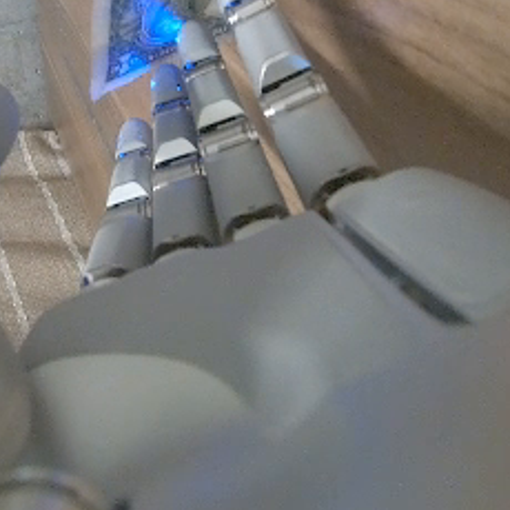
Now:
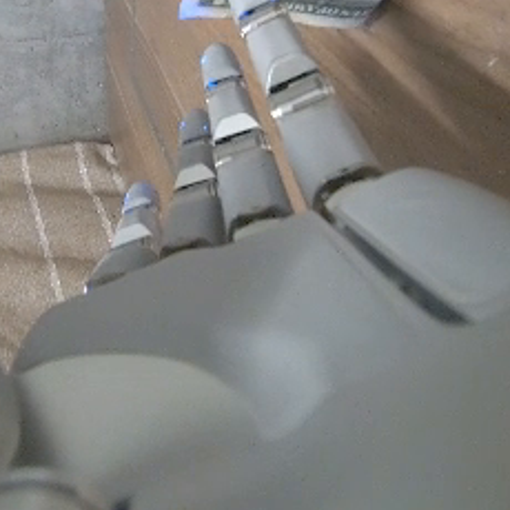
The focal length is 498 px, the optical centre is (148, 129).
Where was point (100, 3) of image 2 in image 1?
out of view
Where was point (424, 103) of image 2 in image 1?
hidden
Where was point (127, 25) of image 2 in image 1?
[55, 7]
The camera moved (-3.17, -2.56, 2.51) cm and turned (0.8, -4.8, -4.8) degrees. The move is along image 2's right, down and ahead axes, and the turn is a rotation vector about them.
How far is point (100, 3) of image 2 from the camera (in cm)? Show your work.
In image 1: out of view, so can't triangulate
Estimated depth ≈ 89.1 cm
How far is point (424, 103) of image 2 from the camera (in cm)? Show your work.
In image 1: hidden, so can't triangulate
Estimated depth ≈ 19.5 cm
